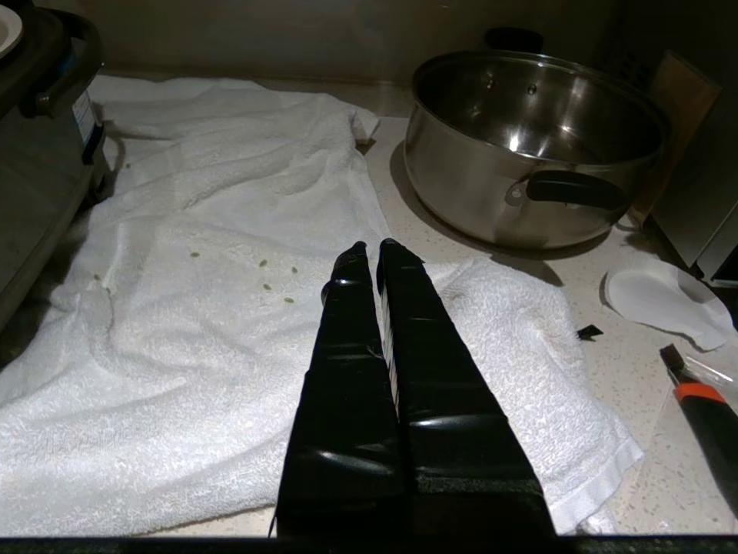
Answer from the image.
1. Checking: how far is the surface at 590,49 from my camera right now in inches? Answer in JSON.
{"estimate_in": 25.7}
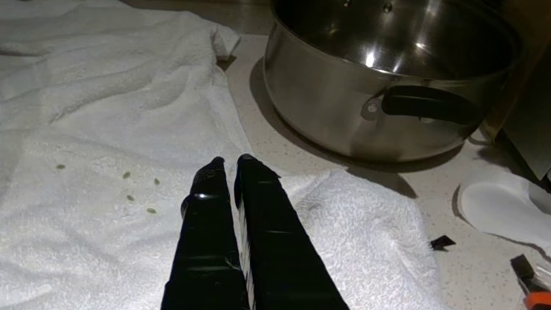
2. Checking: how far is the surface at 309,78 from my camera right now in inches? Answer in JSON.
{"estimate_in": 18.1}
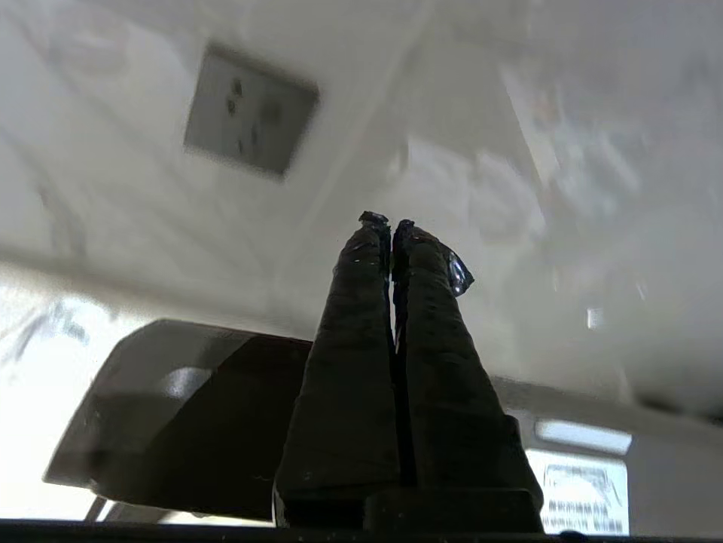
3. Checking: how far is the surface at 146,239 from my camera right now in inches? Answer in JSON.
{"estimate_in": 18.3}
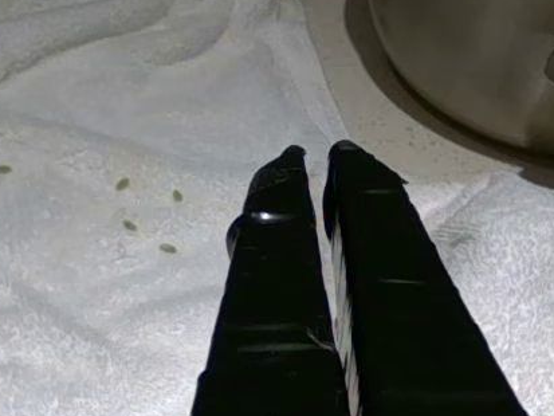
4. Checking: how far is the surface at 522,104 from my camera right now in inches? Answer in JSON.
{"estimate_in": 17.9}
